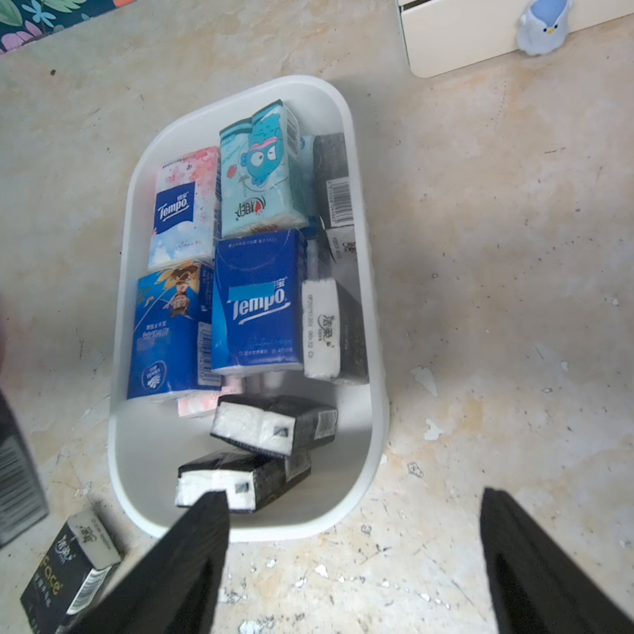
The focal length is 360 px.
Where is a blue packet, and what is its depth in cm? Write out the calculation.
Pixel: (170, 361)
Endpoints: (166, 270), (174, 397)
Size in the image = sqrt((174 - 166)^2 + (397 - 270)^2) = 127 px
True size ≈ 7.2 cm
Distance from the camera = focal length * true size / size in the image = 360 * 7.2 / 127 = 20.4 cm
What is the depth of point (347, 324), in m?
0.184
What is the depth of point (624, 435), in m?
0.184
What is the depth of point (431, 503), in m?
0.204
